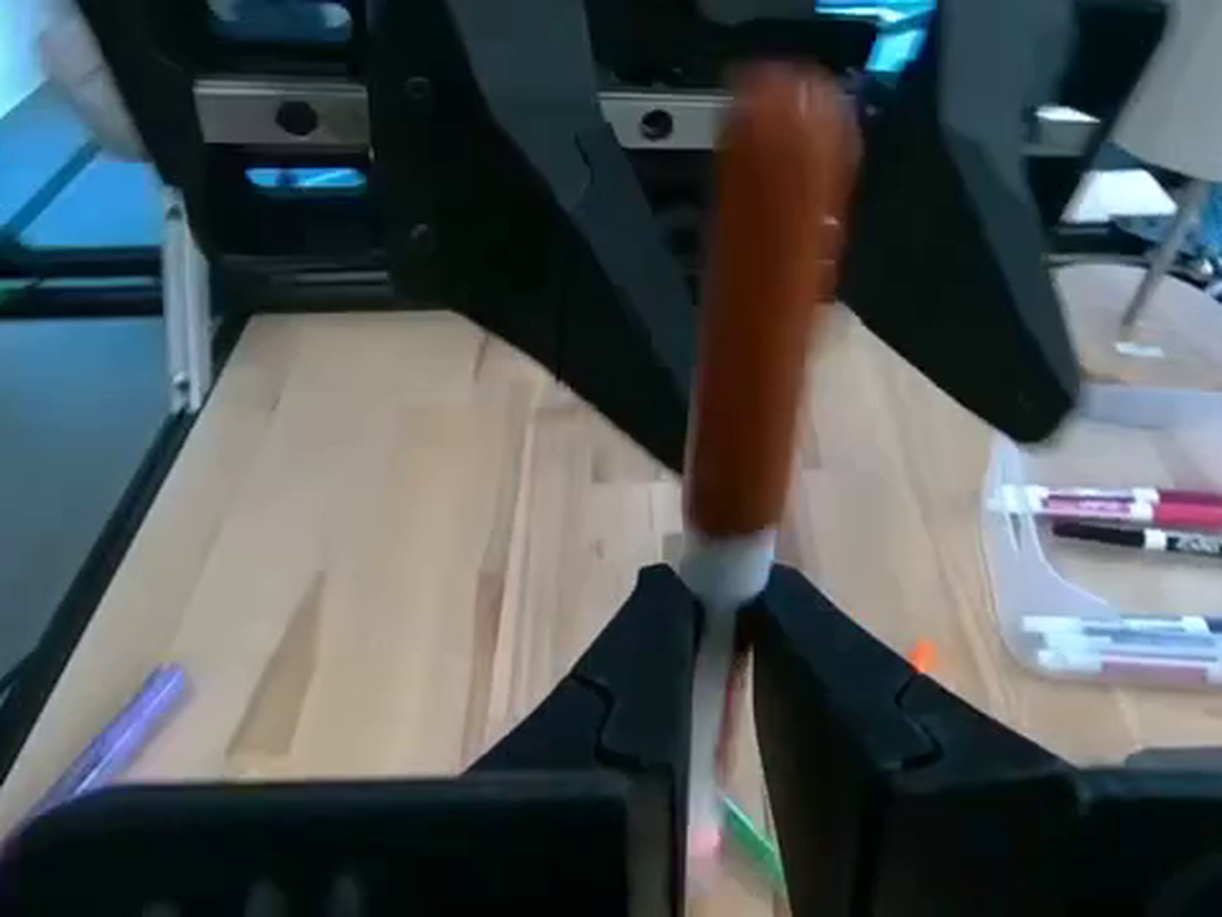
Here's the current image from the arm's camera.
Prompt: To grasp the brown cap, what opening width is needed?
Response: 1.1 cm

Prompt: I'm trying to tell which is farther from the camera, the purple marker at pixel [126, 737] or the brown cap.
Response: the purple marker

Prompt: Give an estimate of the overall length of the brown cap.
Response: 4.6 cm

